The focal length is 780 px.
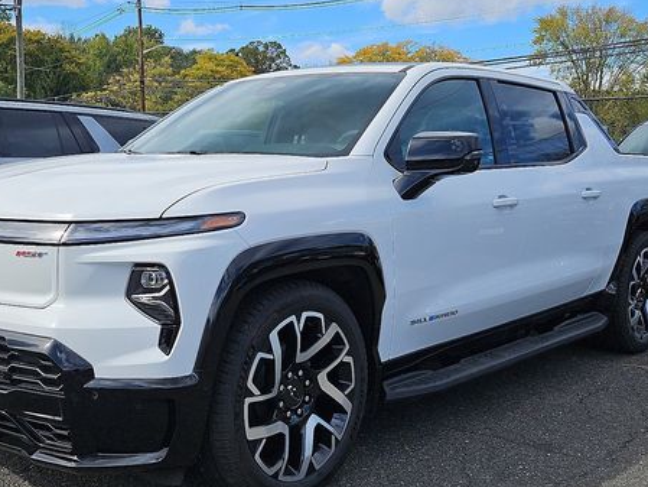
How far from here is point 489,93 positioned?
4.26 metres

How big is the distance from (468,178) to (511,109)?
2.83 feet

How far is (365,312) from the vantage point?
329cm

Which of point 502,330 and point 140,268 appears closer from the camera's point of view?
point 140,268

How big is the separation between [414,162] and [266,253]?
2.89 feet

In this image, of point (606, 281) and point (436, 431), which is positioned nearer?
point (436, 431)

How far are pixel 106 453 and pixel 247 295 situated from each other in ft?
2.39

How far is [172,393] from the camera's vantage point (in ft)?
8.28

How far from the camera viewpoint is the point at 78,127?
761 centimetres

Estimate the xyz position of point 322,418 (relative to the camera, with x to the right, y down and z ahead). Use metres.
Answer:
(-0.01, 0.70, 3.12)

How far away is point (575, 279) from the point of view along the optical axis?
4.70 meters

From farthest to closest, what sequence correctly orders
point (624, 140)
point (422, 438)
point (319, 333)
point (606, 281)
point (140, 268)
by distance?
1. point (624, 140)
2. point (606, 281)
3. point (422, 438)
4. point (319, 333)
5. point (140, 268)

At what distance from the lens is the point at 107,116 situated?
310 inches

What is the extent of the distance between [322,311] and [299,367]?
234mm

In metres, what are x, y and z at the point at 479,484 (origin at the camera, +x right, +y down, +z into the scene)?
(0.65, 1.00, 3.25)

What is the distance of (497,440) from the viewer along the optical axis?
3.78 m

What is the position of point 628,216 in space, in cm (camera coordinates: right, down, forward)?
(198, -18, 518)

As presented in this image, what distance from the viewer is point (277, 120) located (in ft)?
12.3

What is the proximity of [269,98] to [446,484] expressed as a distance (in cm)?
205

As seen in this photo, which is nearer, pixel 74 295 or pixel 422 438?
pixel 74 295

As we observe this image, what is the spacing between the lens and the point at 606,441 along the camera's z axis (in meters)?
3.81

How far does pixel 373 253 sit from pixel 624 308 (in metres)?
2.76

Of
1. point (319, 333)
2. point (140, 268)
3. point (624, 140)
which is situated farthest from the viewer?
point (624, 140)
